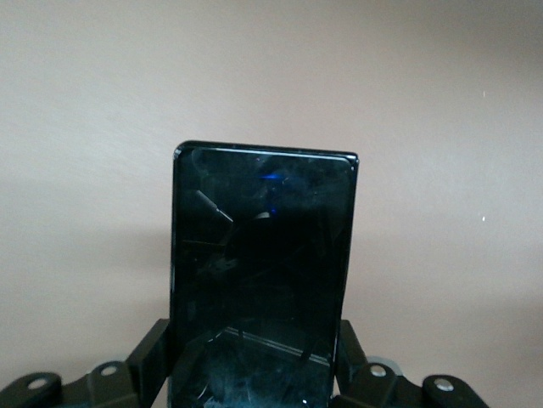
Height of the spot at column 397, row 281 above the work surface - 0 inches
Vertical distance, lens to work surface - 11 inches
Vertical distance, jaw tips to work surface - 5 inches
